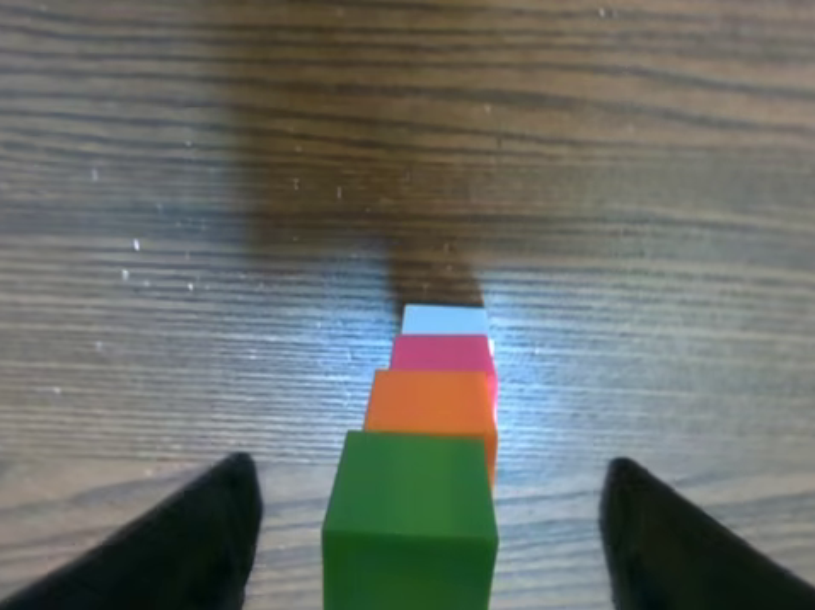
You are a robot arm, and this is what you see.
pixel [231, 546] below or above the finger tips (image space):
below
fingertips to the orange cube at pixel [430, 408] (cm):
1.8
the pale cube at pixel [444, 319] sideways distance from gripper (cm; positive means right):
+0.3
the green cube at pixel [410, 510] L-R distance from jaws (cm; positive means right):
-0.3
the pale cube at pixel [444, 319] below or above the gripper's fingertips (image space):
above
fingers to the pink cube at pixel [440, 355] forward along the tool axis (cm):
4.4
